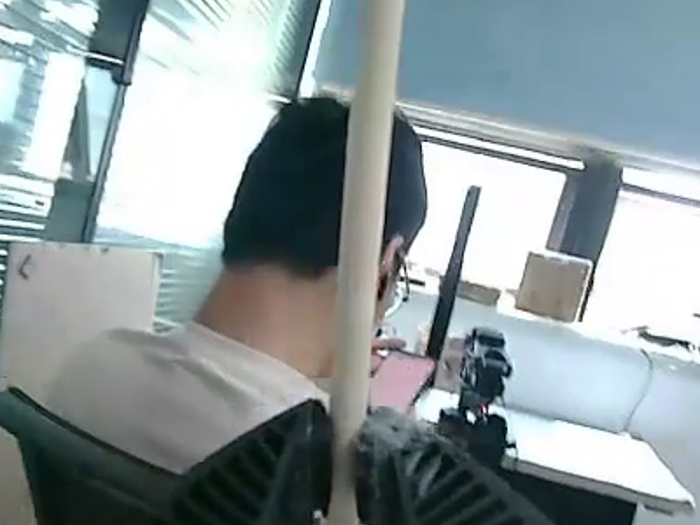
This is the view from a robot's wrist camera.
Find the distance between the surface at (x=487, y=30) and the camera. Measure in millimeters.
approx. 2059 mm
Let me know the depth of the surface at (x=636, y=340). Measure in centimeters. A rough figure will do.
approx. 216 cm
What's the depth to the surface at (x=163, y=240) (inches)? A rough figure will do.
approx. 66 in
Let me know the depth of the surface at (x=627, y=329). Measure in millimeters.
approx. 2219 mm
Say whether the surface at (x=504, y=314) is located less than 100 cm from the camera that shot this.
no
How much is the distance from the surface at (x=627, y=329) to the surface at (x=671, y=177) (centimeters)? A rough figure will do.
approx. 44 cm
